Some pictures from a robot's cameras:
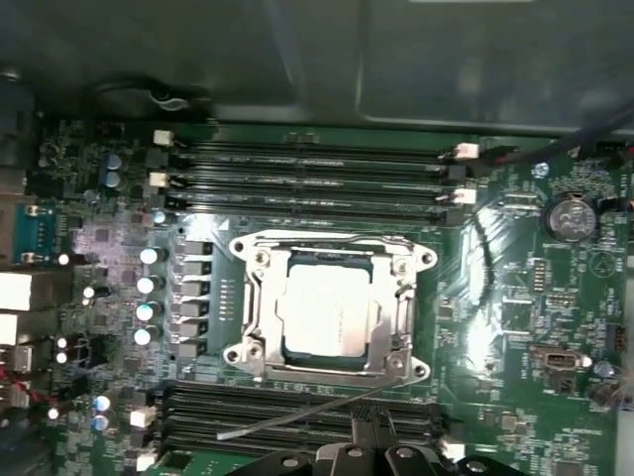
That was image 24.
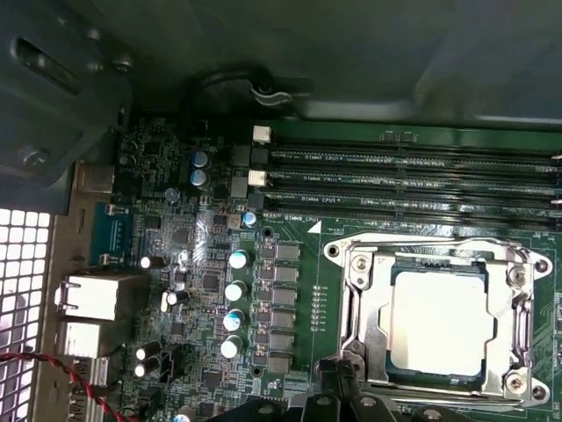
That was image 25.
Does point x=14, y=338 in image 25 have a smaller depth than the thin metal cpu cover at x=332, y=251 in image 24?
Yep.
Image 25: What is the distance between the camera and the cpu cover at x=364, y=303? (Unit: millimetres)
158mm.
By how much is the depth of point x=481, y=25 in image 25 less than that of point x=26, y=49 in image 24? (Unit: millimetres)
40mm.
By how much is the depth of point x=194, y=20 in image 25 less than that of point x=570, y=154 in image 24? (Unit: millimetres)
89mm.
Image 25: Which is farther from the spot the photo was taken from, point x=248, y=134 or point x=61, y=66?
Point x=248, y=134.
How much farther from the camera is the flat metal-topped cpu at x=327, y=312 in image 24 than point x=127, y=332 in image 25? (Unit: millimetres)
25mm.
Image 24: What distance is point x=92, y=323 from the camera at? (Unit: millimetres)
200mm.
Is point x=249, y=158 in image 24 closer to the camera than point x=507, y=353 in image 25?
Nope.
